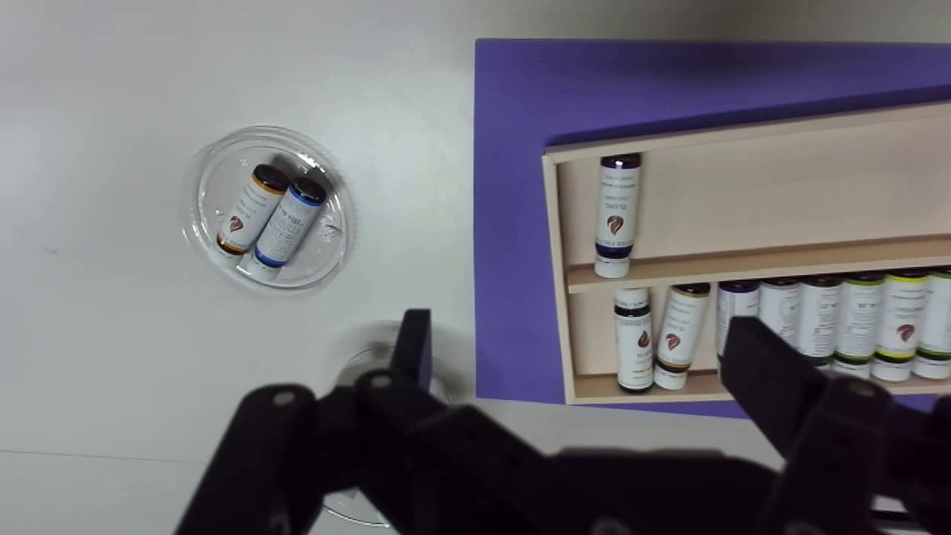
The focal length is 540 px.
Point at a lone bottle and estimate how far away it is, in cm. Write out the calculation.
Position in the image: (617, 204)
Edge pixels: (613, 277), (621, 154)
Size in the image = √((621 - 613)² + (277 - 154)²) = 123 px
Physical size ≈ 7.9 cm
Distance = focal length × physical size / size in the image = 540 × 7.9 / 123 = 34.7 cm
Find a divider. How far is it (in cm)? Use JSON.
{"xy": [743, 261], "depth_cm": 34.7}
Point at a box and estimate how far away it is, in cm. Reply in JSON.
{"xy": [787, 194], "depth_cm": 33.8}
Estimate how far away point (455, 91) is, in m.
0.341
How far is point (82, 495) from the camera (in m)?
0.527
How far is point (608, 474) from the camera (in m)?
0.091
